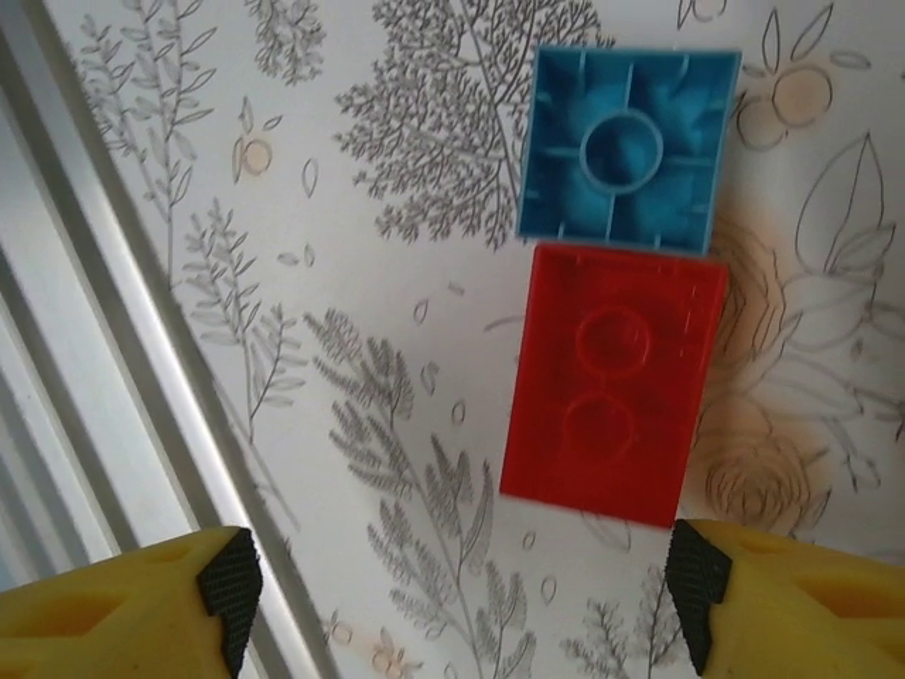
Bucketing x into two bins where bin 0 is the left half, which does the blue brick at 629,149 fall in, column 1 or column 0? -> Column 1.
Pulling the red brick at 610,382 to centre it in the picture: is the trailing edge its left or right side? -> Right.
